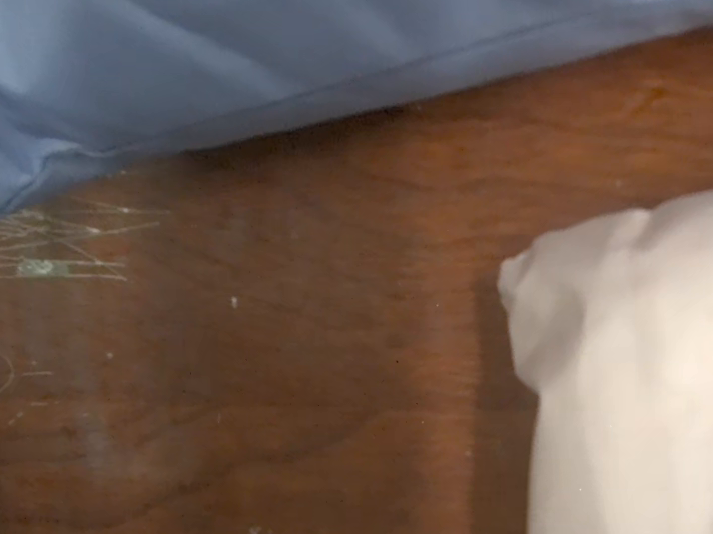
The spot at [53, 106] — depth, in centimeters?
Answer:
12.6 cm
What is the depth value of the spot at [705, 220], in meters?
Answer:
0.084 m
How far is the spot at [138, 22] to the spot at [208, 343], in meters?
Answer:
0.058 m
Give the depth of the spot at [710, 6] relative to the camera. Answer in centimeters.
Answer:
7.5 cm
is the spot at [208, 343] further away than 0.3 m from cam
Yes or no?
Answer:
no
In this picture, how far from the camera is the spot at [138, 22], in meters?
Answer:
0.114 m
